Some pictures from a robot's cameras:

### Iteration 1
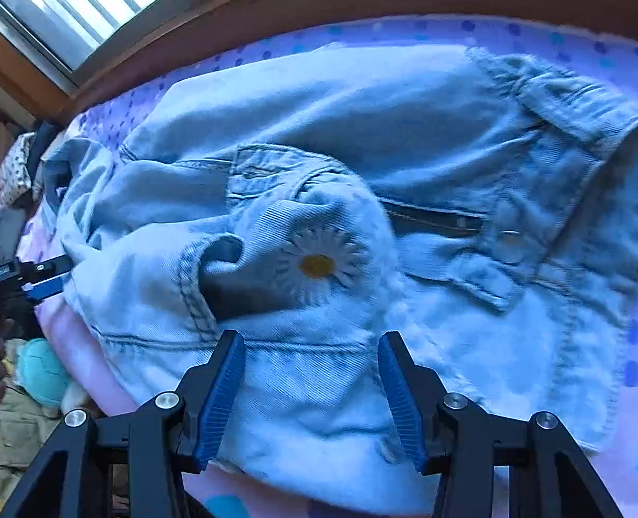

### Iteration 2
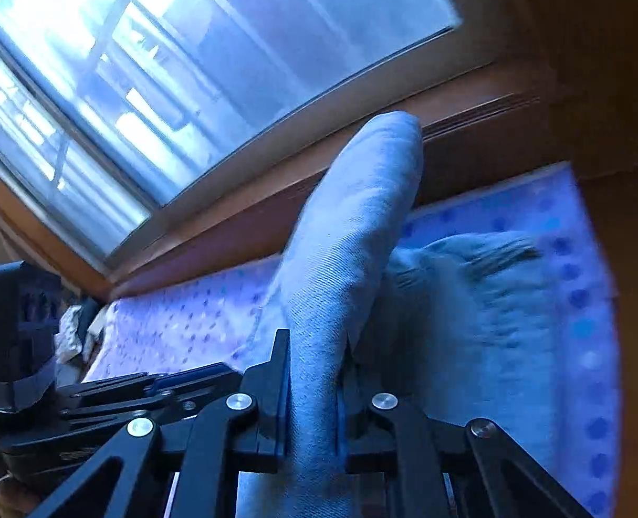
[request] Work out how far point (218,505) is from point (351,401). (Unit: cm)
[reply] 4.5
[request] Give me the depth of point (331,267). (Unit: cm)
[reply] 11.8
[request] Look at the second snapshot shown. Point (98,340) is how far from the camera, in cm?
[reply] 73.6
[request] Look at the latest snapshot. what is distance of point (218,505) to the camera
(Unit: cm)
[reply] 4.4
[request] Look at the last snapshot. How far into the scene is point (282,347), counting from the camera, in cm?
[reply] 10.4
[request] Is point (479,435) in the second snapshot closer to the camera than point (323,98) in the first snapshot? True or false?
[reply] true
